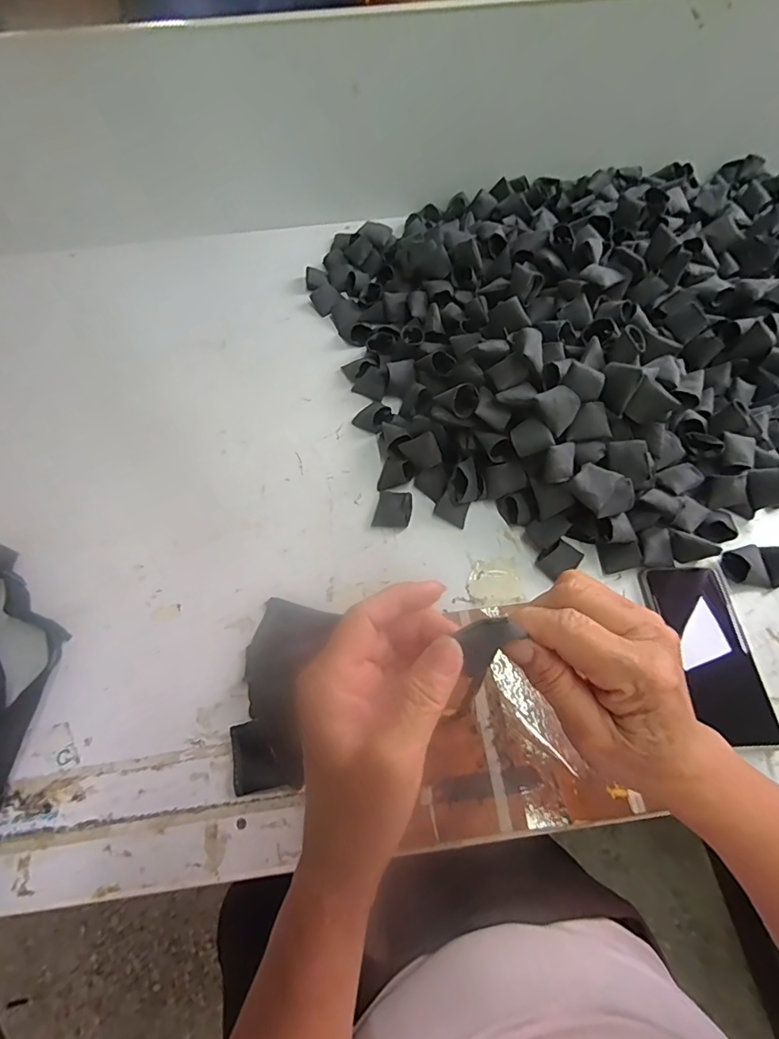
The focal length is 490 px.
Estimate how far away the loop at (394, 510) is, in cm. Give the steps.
Edges: (374, 510), (412, 510)
True size ~ 4.0 cm
Apparent size = 412 - 374 = 38 px
Depth = focal length * true size / apparent size = 490 * 4.0 / 38 = 51.6 cm
